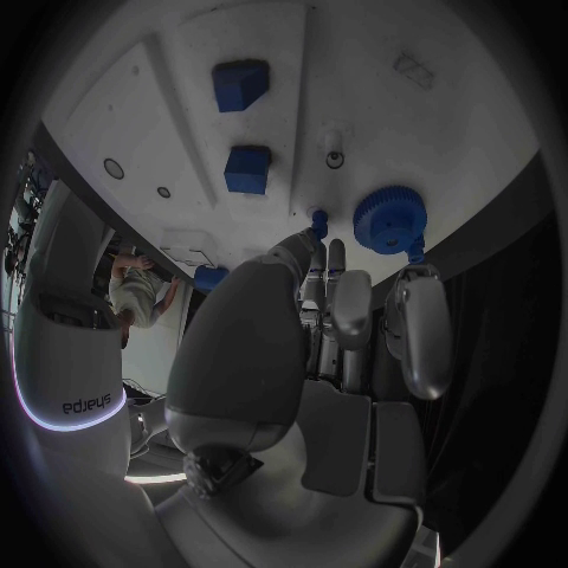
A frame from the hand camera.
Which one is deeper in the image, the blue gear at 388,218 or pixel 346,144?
the blue gear at 388,218
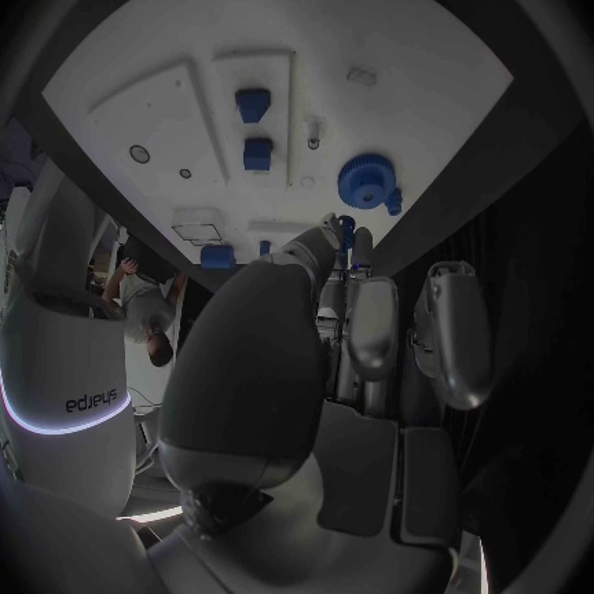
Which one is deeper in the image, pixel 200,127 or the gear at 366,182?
the gear at 366,182
